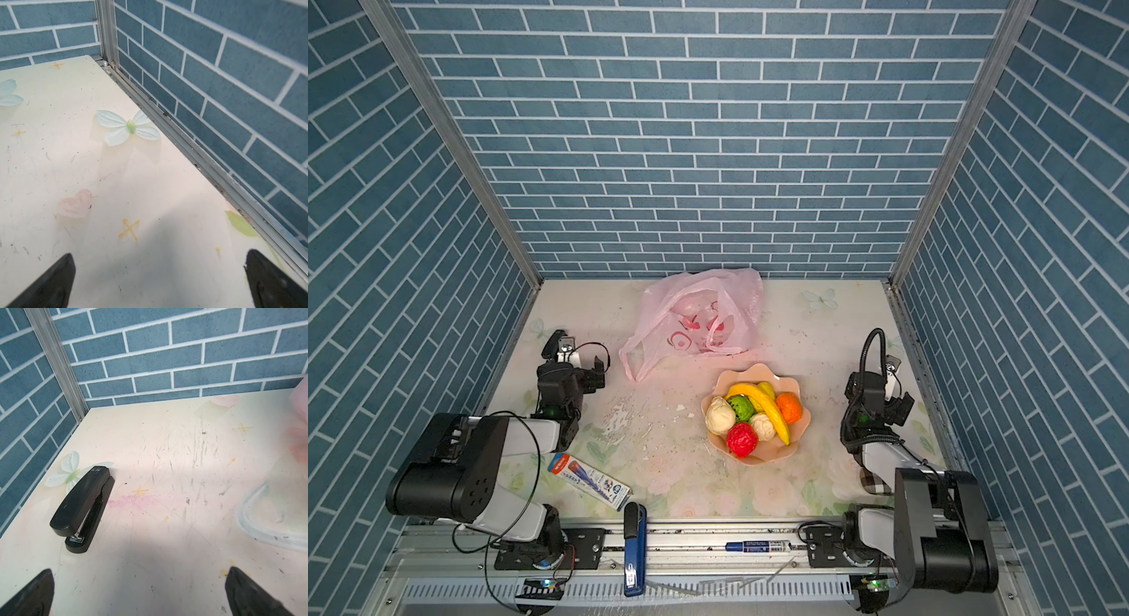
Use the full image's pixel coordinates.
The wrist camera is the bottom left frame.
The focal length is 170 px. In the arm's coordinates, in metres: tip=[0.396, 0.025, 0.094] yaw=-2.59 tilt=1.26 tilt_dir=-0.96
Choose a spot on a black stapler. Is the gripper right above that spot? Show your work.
Black stapler: at (84, 506)
Spot straight below the gripper: (153, 611)
Gap right in the image ~ -0.068 m
Gap up in the image ~ 0.085 m
Image right, in the arm's axes = (cos(yaw), sin(yaw)) = (cos(-2.59), sin(-2.59)) = (-0.852, -0.524)
Image up, in the arm's axes = (-sin(yaw), cos(yaw)) = (0.524, -0.852)
Move = gap right * image right + gap up * image up = -0.068 * (-0.852, -0.524) + 0.085 * (0.524, -0.852) = (0.102, -0.037) m
Goal = tip + move = (0.396, 0.025) + (0.102, -0.037) = (0.498, -0.012) m
Distance to move = sqrt(0.102**2 + (-0.037)**2) = 0.109 m
Lined up (within 0.02 m)? 0.109 >= 0.02, so no
